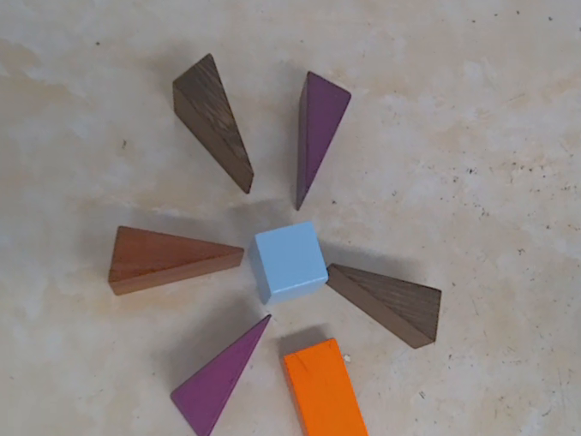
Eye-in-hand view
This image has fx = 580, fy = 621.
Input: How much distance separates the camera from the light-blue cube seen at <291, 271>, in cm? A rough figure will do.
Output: ~28 centimetres
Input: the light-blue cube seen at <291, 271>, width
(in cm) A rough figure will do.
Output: ~3 centimetres
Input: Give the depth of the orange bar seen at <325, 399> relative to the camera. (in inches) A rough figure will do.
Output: ~11 inches
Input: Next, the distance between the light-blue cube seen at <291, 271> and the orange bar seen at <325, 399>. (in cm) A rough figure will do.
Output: ~6 centimetres
